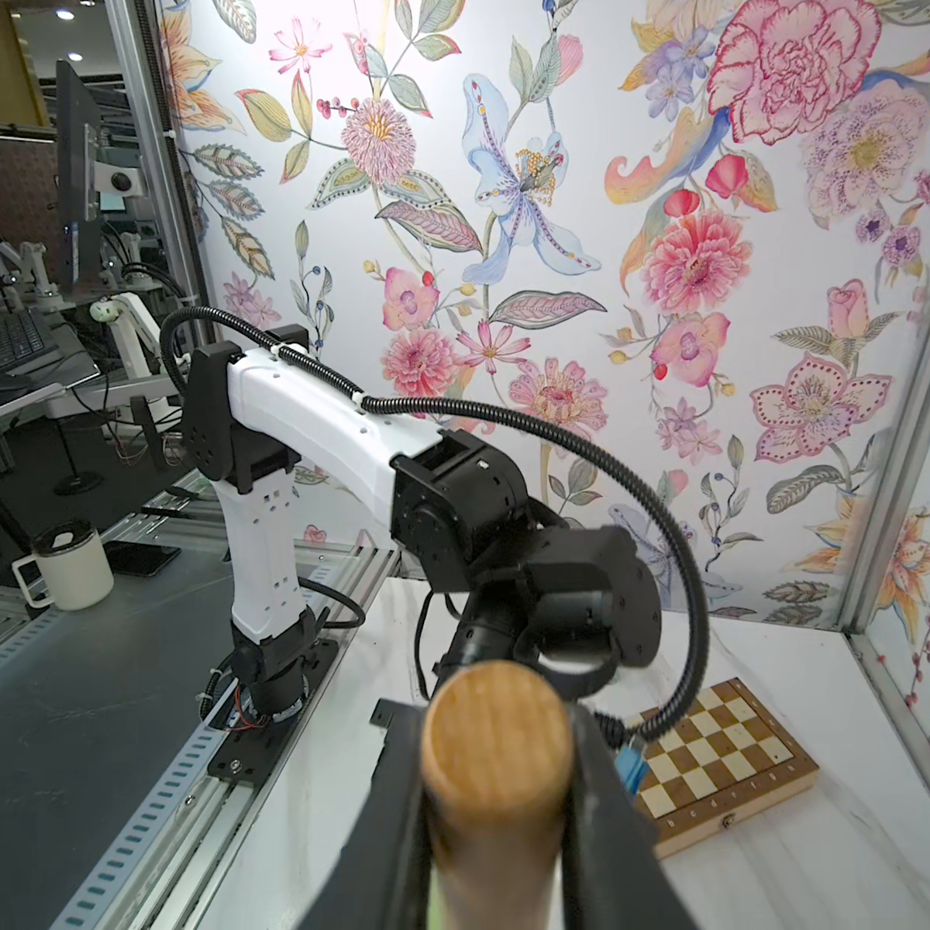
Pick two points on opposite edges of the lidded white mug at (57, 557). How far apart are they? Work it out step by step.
Physical size ≈ 11.8 cm
Edge pixels: (48, 529), (74, 609)
Apparent size = √((74 - 48)² + (609 - 529)²) = 84 px
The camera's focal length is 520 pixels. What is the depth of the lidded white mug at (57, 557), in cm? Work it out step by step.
Depth = focal length · physical size / apparent size = 520 · 11.8 / 84 = 73.0 cm
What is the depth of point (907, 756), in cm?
59.8
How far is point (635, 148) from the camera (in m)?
0.636
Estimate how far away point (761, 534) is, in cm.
79.7
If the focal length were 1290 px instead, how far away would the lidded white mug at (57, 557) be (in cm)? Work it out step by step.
Depth = focal length · physical size / apparent size = 1290 · 11.8 / 84 = 181.2 cm
